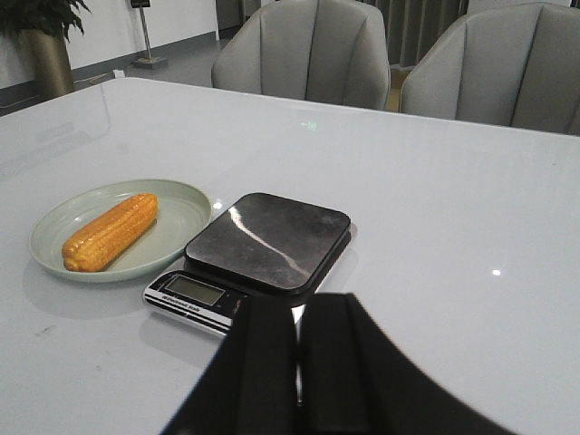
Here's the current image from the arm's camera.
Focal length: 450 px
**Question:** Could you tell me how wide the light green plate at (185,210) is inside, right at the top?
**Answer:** 7.6 inches

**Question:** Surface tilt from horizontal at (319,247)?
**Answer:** 0°

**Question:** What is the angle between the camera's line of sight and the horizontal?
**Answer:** 32°

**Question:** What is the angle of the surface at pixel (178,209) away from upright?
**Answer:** 80°

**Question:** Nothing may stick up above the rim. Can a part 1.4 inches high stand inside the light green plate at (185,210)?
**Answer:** no

